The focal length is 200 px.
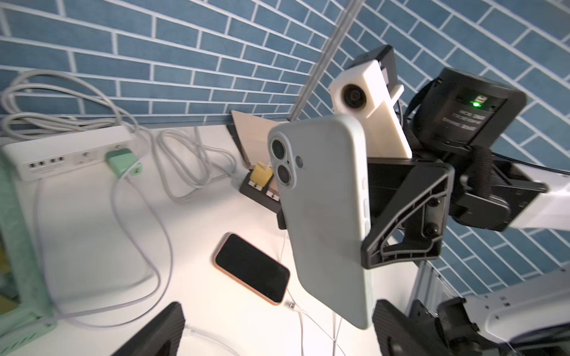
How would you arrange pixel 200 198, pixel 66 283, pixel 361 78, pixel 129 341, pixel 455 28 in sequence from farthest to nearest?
pixel 455 28 > pixel 200 198 > pixel 66 283 > pixel 361 78 > pixel 129 341

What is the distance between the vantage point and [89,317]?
9.98 inches

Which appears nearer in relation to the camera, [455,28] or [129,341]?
[129,341]

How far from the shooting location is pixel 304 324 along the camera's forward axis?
0.375m

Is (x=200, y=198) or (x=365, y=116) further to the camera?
(x=200, y=198)

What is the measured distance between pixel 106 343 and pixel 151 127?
1.342ft

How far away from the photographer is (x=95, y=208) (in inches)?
12.82

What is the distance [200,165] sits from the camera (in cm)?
47.6

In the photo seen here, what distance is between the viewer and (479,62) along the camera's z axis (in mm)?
501

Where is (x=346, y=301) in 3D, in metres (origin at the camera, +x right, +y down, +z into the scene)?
(0.048, 0.072, 0.139)

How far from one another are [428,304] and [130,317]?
0.702 metres

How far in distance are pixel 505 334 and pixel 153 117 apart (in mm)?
831

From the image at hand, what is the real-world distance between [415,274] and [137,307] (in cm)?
73.1

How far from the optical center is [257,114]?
2.457 feet

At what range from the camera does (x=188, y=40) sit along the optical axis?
1.383 ft

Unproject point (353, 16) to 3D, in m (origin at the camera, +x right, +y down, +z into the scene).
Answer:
(0.240, -0.523, 0.640)

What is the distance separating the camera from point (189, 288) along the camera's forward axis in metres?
0.323
